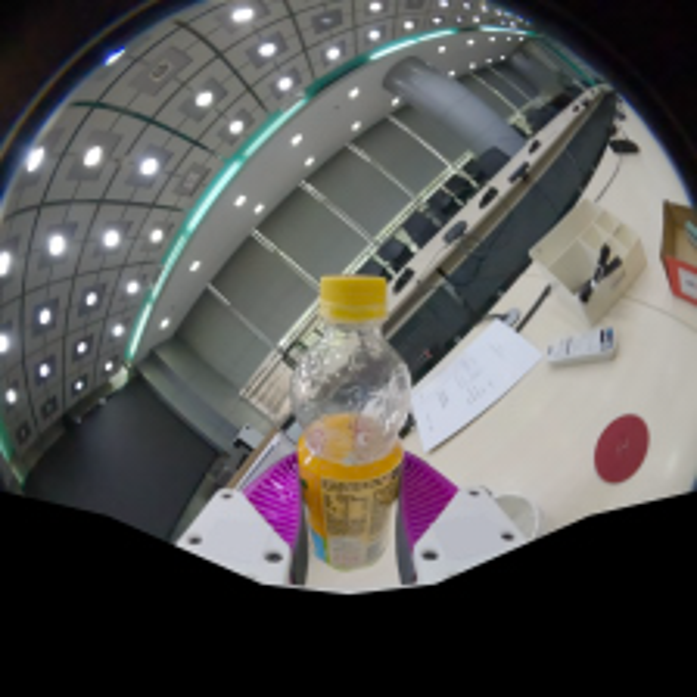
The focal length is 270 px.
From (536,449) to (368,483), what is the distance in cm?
31.7

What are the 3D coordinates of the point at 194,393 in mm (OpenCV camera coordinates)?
(-2714, 808, 4187)

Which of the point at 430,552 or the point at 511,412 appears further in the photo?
the point at 511,412

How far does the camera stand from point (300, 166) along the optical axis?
3.941 meters

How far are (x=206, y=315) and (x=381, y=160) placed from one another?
4.838 meters

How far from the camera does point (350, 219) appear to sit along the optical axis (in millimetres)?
4903

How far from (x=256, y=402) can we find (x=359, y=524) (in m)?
5.686

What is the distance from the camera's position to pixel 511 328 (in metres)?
0.522

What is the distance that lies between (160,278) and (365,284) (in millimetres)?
4074

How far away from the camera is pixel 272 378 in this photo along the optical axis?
5.312 meters

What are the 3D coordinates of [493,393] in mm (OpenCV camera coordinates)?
(263, 84, 442)

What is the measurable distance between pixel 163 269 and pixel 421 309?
3.315 meters

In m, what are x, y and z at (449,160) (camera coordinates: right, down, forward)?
(2.286, -4.255, 4.758)

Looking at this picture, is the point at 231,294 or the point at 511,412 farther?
the point at 231,294

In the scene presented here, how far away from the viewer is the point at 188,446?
3.760 metres

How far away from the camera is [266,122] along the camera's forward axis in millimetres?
2203

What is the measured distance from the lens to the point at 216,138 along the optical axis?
1.794 m

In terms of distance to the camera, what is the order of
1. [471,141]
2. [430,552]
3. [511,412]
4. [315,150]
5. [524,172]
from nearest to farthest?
[430,552] < [511,412] < [524,172] < [471,141] < [315,150]

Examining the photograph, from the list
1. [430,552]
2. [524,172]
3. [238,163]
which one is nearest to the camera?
[430,552]

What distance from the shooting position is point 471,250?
149.9cm

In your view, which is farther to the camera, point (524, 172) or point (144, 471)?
point (144, 471)

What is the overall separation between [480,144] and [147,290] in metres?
5.427

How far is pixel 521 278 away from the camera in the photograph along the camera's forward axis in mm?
614
